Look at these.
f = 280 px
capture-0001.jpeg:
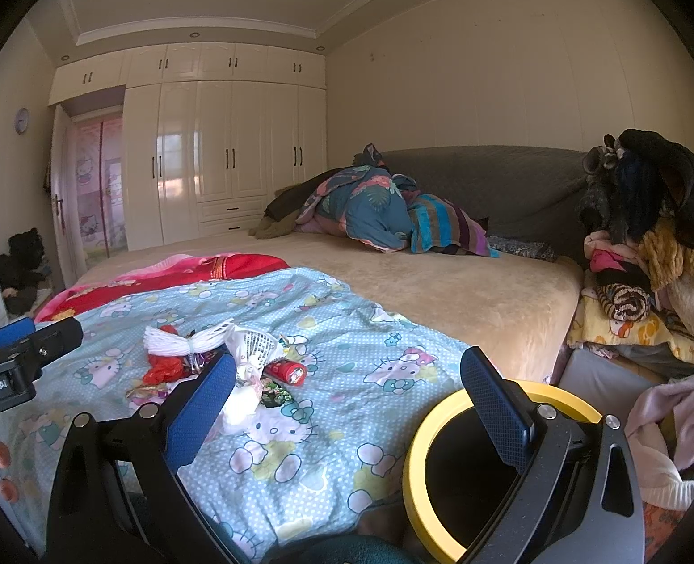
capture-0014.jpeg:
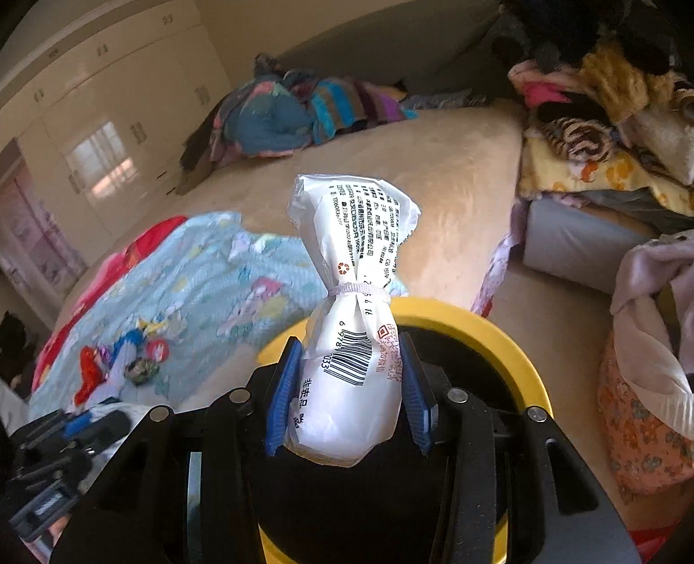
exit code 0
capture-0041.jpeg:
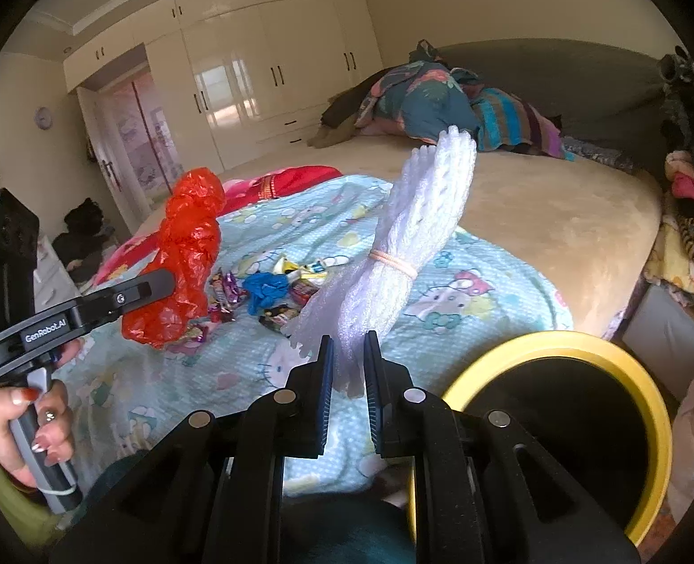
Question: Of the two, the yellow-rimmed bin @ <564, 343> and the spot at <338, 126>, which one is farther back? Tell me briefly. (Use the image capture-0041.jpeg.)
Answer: The spot at <338, 126> is the farther one.

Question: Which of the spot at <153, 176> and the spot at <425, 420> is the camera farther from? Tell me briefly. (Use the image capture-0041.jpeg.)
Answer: The farther one is the spot at <153, 176>.

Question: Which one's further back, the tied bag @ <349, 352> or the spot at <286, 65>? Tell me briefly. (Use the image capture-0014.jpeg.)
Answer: I think the spot at <286, 65>.

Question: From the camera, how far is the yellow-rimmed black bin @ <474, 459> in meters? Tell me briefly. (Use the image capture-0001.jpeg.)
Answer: Its depth is about 0.23m.

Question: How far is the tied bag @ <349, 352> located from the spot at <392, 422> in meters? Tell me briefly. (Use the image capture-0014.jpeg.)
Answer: About 0.03m apart.

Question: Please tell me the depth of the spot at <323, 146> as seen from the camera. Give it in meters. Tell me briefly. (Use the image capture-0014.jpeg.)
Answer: It's 0.92m away.

